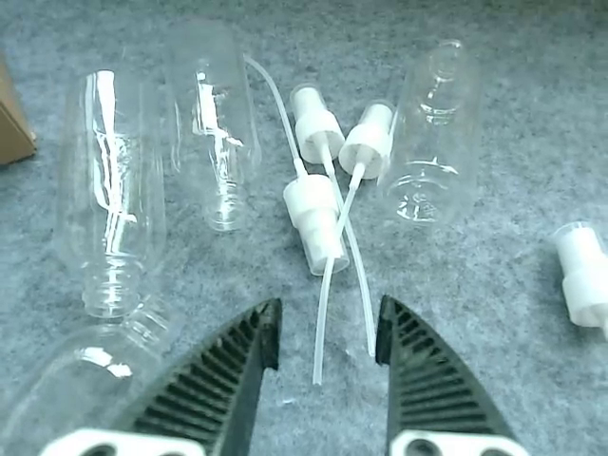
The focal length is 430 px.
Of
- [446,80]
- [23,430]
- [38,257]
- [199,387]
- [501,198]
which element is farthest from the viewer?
[446,80]

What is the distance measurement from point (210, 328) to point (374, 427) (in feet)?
0.245

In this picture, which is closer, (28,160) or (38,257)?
(38,257)

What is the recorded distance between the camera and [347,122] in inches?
9.38

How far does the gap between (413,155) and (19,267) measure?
0.194 m

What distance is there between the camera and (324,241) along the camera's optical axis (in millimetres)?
180

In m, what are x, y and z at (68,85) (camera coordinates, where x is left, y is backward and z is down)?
(0.143, -0.249, -0.083)

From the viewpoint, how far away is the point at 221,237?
7.81 inches

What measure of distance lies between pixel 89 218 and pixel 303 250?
8.8cm

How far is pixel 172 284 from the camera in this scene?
18.5 cm

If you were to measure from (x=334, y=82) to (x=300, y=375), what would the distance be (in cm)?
17.0

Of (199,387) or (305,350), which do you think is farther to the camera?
(305,350)

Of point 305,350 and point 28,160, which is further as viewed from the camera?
point 28,160

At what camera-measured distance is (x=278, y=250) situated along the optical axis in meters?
0.195

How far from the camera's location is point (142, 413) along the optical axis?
0.268ft

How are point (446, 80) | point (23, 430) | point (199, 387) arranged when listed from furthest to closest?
point (446, 80)
point (23, 430)
point (199, 387)

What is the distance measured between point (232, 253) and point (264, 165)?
5.3 cm

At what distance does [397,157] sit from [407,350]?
13.6 cm

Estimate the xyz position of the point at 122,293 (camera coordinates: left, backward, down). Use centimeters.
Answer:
(7.4, -16.6, 2.5)

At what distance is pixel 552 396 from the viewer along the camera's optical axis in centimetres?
16.4

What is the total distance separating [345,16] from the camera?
28.9cm

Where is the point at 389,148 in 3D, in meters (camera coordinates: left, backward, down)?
(-0.036, -0.208, -0.039)

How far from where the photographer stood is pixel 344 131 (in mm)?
234
